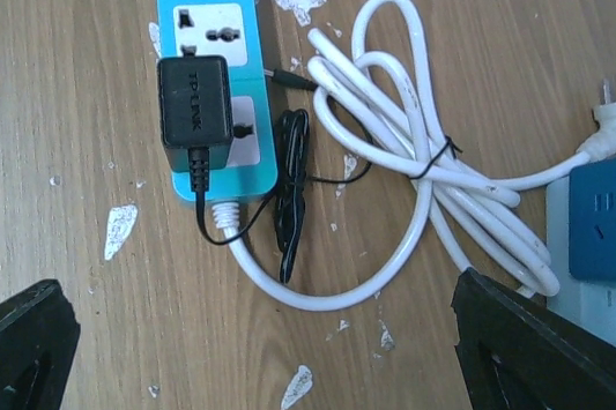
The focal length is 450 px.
Which way does the black adapter need to move, left or right, to be horizontally centred in the photo? -> Right
Quick check: is the black adapter more than 4 centimeters wide? Yes or no? -> No
